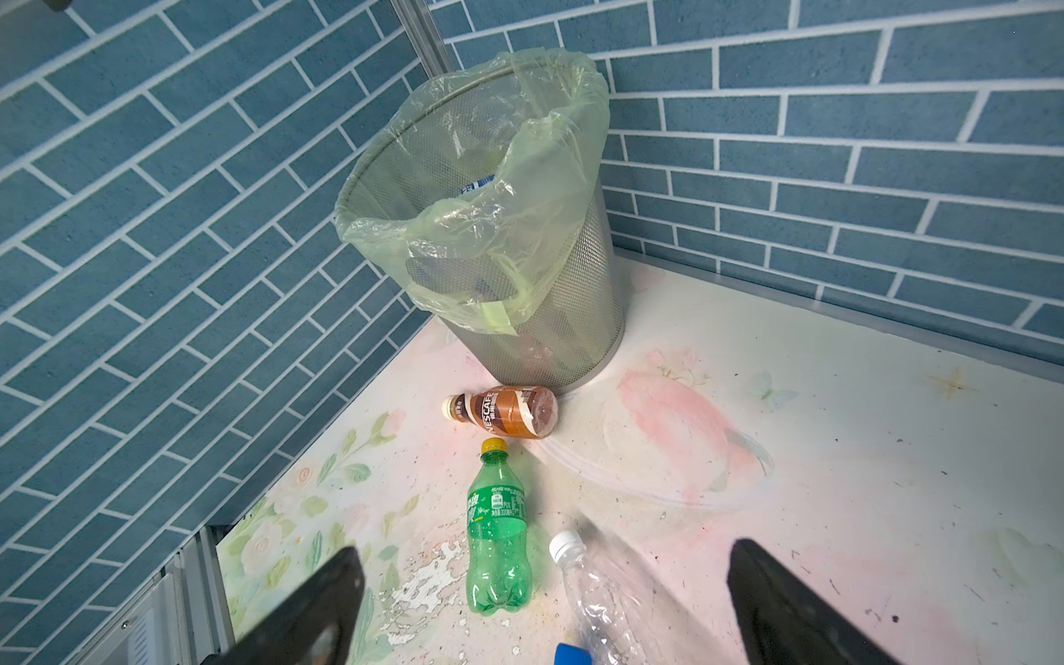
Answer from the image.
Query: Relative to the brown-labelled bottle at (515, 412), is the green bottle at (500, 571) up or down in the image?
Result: down
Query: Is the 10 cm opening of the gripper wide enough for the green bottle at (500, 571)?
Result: Yes.
